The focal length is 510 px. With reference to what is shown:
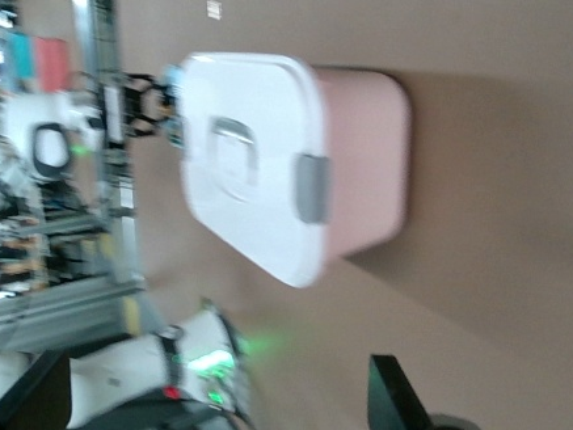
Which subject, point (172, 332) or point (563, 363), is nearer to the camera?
point (563, 363)

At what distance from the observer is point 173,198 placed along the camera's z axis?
1268mm

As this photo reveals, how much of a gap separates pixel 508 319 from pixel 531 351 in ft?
0.109

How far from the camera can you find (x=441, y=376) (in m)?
0.580

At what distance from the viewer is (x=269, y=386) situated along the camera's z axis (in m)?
0.969

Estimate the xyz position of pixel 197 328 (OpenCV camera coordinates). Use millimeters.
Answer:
(-192, 242, 1097)

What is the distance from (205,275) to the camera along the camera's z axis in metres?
1.163

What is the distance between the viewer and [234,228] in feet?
1.997

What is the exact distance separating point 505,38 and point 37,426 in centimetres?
45.4

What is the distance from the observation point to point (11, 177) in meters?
0.814

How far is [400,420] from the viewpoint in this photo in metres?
0.120

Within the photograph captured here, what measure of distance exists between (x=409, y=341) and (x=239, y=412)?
2.049ft

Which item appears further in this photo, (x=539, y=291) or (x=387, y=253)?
(x=387, y=253)

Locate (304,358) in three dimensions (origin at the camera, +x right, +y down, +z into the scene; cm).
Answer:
(2.8, 23.0, 83.7)

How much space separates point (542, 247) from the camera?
451mm

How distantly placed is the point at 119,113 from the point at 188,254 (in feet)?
1.568

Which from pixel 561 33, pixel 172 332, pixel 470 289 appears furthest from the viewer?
pixel 172 332

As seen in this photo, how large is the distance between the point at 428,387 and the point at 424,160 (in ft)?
0.858

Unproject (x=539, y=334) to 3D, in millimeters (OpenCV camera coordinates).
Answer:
(224, 106, 469)

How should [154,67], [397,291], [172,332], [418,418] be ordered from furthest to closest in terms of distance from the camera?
[154,67] > [172,332] > [397,291] > [418,418]

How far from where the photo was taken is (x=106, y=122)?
2.798 ft

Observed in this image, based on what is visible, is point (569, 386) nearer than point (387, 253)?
Yes

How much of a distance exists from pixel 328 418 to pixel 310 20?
59.2 centimetres
